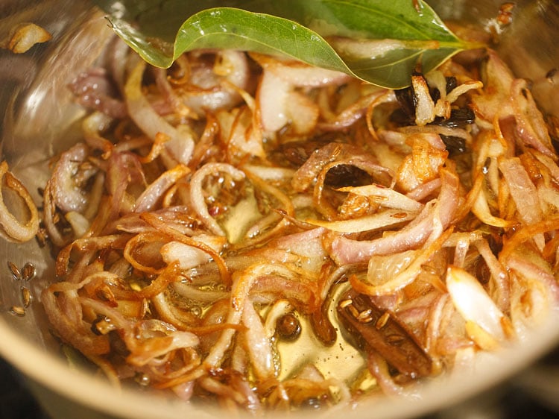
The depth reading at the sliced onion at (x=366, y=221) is 0.231 m.
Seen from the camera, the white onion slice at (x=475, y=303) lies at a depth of 0.211 m.
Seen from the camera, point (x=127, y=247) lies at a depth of 0.231 m.
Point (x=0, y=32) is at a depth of 0.240 m.
